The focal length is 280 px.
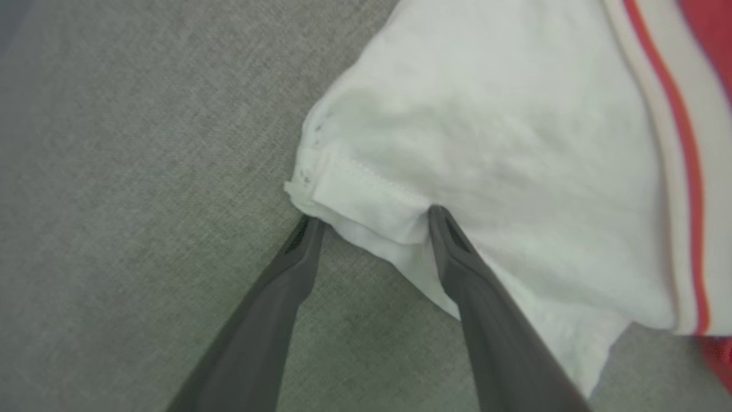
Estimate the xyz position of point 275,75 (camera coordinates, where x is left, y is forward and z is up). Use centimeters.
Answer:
(2.3, 7.1, 3.1)

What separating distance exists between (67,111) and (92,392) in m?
0.094

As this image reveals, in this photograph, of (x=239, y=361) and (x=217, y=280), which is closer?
(x=239, y=361)

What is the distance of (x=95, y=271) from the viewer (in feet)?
0.267

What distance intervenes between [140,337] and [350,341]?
2.61 inches

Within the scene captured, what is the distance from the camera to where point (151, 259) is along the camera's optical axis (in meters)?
0.080

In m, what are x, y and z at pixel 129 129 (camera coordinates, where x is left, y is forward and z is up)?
(0.065, 0.075, 0.019)

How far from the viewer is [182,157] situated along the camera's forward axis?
75 mm

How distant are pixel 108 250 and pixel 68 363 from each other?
0.048 m

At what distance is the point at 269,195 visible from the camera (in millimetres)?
77

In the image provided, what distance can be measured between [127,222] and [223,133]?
0.131ft

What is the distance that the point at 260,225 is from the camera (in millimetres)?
78

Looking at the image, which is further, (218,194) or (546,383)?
(218,194)

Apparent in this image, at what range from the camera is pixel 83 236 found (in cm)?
8.0

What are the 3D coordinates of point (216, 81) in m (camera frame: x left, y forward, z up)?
(0.039, 0.072, 0.030)

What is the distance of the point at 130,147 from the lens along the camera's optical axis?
0.248 feet

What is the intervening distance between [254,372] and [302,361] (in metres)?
0.031

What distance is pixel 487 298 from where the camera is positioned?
0.068 m

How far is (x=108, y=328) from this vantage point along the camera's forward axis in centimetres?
8.5

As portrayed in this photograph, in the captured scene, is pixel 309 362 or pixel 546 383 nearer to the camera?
pixel 546 383

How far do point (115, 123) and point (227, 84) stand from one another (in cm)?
3.5
